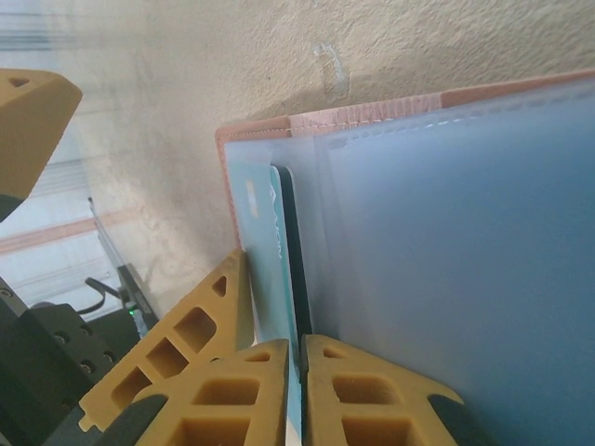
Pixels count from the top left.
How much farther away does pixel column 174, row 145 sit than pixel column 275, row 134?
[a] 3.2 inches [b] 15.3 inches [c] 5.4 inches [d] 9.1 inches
a
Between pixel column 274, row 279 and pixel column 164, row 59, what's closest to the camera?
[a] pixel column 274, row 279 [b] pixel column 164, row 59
a
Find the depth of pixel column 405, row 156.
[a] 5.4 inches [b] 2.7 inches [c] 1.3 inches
b
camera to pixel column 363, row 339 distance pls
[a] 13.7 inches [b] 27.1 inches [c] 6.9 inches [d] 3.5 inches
d
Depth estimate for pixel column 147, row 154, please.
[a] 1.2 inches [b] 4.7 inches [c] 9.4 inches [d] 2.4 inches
c
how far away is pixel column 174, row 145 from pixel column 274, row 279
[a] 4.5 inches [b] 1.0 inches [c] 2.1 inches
a
